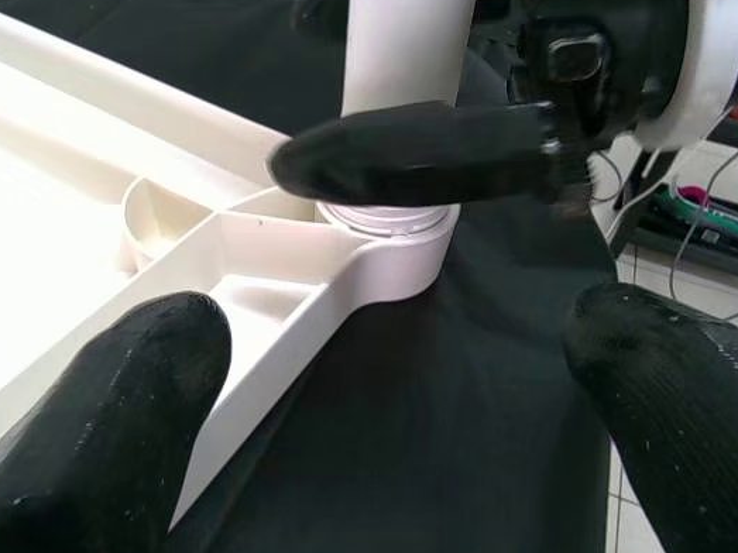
> how much further is the point at 249,320 than the point at 249,524 from the cam
About 0.040 metres
> In terms of distance to the camera, which is greater: the point at 702,373 or the point at 47,313?
The point at 47,313
> closer to camera: the point at 154,408 or the point at 131,90?
The point at 154,408
